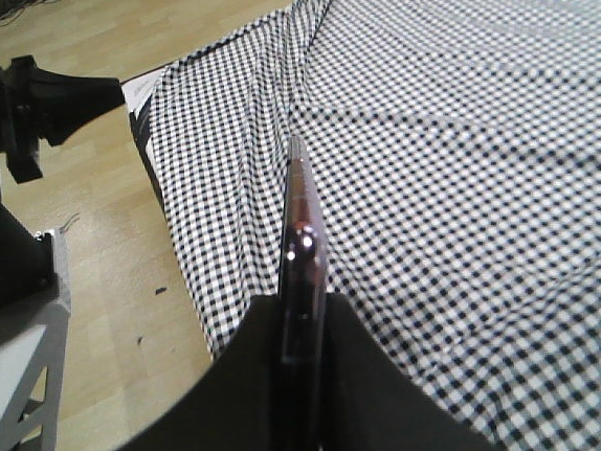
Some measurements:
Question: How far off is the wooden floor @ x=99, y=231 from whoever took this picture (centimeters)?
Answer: about 173.9 centimeters

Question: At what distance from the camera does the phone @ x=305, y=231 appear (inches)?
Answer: about 4.4 inches

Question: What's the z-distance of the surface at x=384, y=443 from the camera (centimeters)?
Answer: about 6.5 centimeters

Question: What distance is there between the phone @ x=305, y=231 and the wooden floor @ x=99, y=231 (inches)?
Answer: about 69.3 inches

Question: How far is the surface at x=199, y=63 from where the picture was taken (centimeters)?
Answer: about 131.7 centimeters

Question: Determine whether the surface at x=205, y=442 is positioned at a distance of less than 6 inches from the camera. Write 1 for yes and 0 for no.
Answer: 1

